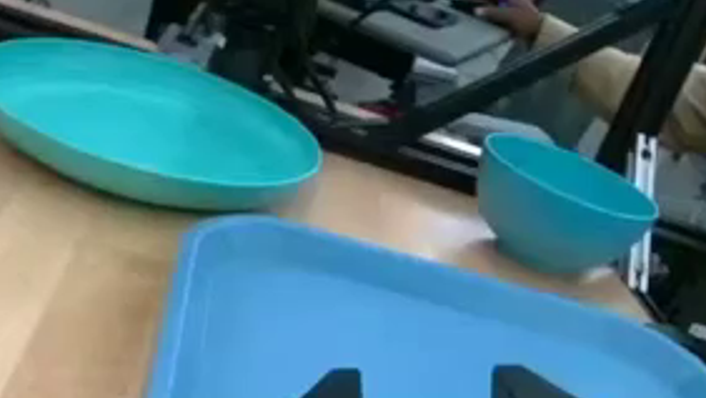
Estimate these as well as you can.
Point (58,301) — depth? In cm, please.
Maybe 39.9 centimeters.

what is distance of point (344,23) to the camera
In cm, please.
I'd say 109.6 centimeters.

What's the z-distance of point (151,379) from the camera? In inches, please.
13.3 inches, roughly.

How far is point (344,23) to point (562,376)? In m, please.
roughly 0.703 meters

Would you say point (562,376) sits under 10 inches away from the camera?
No

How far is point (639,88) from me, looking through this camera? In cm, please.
Somewhere near 75.2 centimeters.

